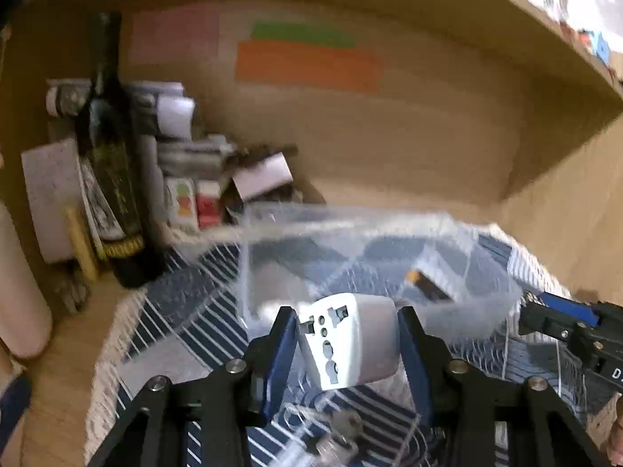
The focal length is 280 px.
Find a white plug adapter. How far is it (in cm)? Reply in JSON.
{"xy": [349, 334], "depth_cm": 9.3}
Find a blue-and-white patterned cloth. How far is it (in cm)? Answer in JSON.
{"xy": [180, 312], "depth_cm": 22.6}
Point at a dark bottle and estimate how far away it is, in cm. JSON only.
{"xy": [125, 215], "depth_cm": 19.8}
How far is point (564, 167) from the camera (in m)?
0.345
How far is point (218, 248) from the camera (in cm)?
30.3
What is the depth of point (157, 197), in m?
0.251
